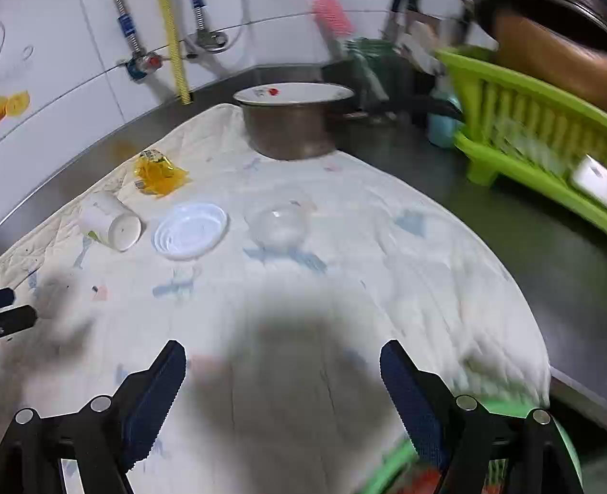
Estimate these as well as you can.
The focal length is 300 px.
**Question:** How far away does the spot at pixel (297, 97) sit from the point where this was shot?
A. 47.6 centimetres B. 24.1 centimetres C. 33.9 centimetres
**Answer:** A.

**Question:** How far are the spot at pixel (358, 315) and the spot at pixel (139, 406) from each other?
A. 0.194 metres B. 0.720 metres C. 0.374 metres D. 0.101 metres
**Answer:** A.

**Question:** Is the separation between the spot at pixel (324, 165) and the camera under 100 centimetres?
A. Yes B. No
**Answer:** A.

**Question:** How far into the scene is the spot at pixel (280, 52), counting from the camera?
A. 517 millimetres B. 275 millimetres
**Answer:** A.

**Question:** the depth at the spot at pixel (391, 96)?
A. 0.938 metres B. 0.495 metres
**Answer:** B.

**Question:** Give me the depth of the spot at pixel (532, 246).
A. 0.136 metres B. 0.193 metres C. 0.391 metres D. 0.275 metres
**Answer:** D.

